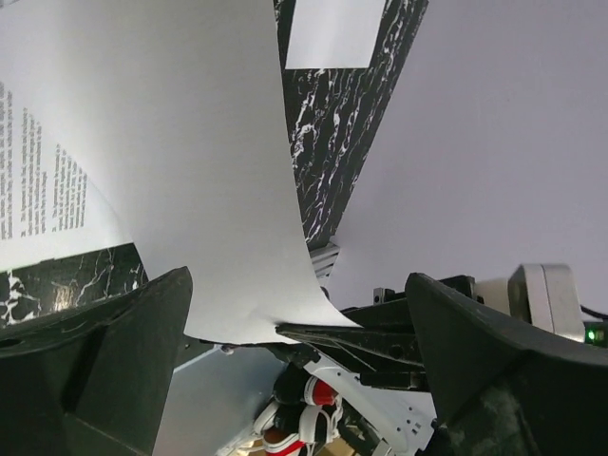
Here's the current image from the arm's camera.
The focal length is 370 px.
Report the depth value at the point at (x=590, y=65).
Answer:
59.8 cm
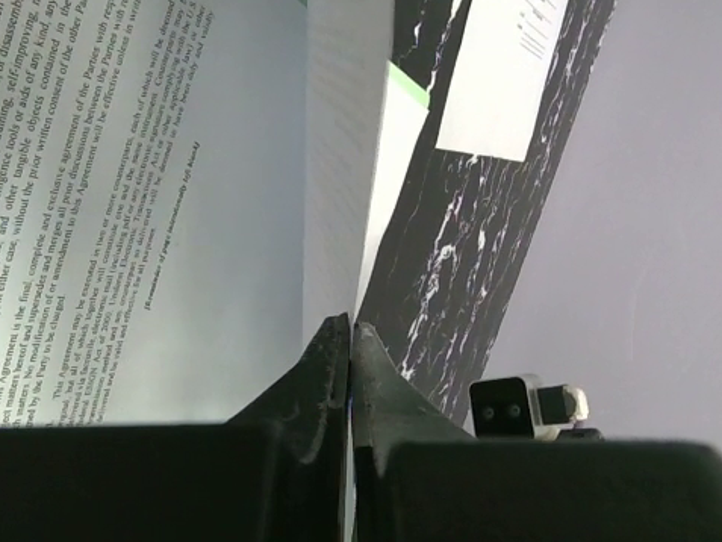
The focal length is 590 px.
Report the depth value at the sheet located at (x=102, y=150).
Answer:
19.2 cm
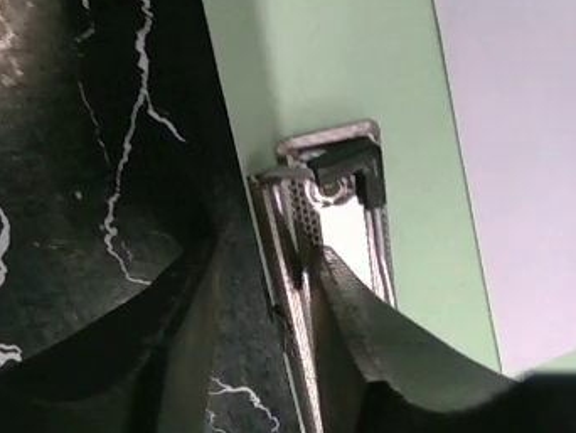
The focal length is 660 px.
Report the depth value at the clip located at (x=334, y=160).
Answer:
13.5 cm
